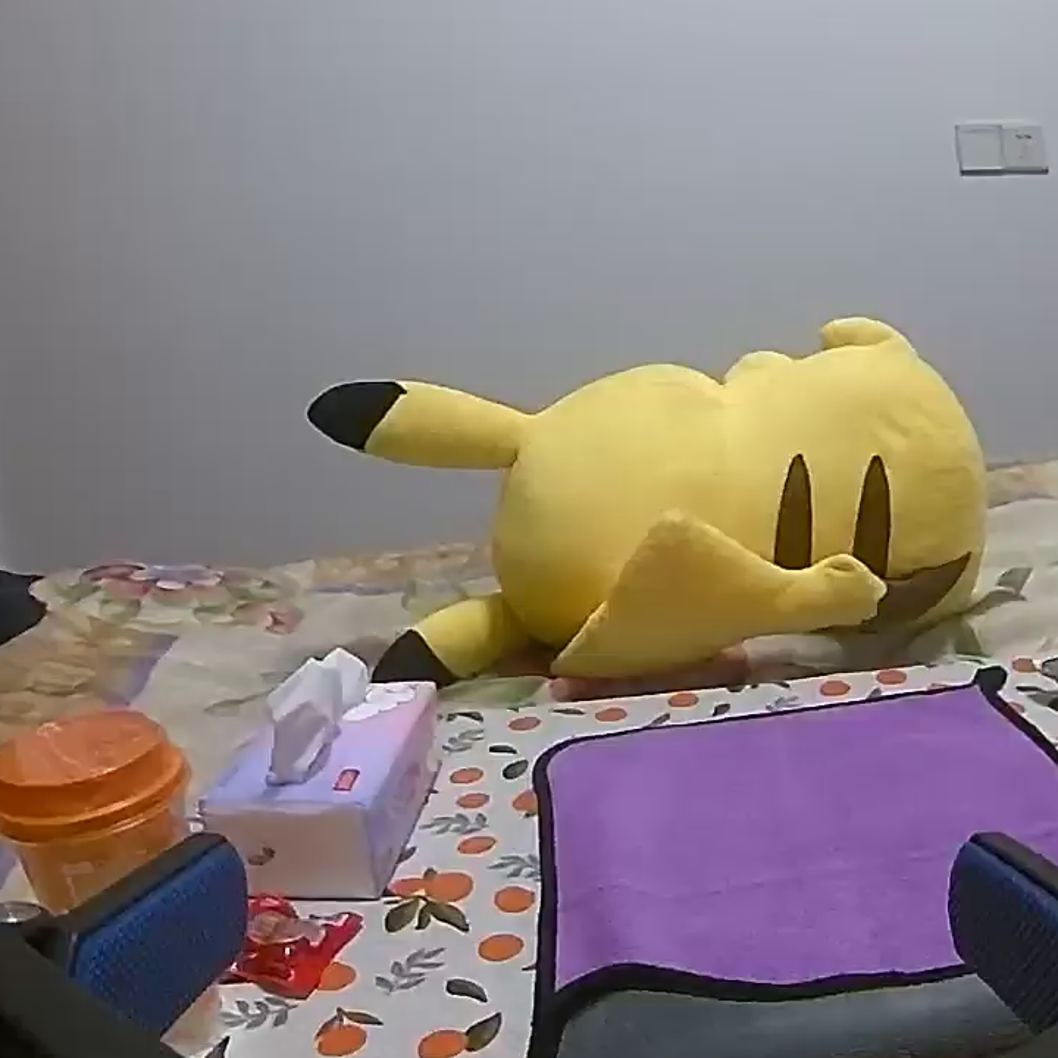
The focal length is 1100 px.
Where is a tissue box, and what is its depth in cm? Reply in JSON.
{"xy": [334, 779], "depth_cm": 53.1}
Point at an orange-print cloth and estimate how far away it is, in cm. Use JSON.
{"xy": [445, 898], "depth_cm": 52.1}
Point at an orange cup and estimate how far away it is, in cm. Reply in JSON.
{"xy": [90, 805], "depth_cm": 36.5}
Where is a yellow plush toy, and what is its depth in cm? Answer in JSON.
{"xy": [710, 515], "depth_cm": 79.6}
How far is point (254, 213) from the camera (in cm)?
176.1
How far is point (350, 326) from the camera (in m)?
1.827
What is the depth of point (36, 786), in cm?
36.0
